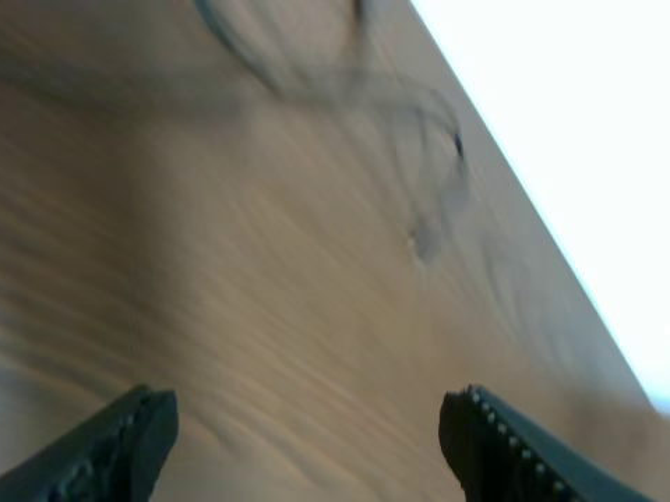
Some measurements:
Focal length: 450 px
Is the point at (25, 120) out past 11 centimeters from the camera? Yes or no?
yes
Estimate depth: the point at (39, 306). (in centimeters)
~19.1 centimeters
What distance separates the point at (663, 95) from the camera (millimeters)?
~350 millimeters
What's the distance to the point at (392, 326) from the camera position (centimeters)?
~36.9 centimeters
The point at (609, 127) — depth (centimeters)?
~39.4 centimeters
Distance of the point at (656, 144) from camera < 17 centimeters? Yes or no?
no
